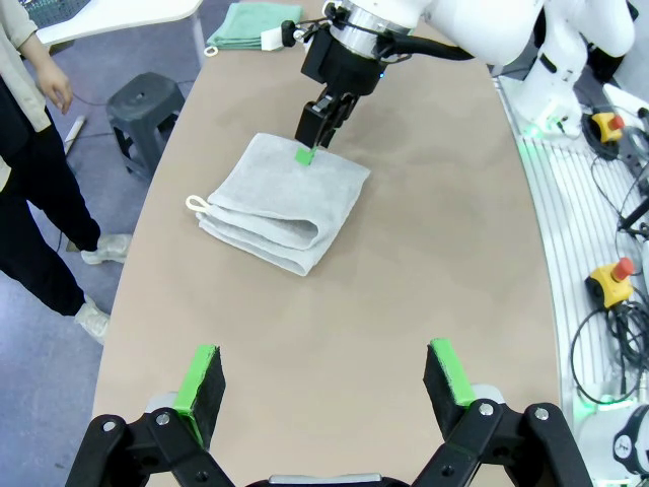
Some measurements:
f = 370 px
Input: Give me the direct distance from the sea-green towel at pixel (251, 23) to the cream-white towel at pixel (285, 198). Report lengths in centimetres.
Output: 48.3 centimetres.
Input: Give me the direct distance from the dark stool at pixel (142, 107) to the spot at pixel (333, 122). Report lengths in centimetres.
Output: 113.2 centimetres.
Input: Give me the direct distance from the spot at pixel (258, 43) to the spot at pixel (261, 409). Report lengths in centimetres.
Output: 67.2 centimetres.
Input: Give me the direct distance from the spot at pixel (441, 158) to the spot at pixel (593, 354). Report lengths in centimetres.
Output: 47.8 centimetres.
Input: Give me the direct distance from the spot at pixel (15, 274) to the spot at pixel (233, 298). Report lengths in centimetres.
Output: 86.6 centimetres.
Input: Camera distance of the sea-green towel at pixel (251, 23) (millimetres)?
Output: 693 millimetres.
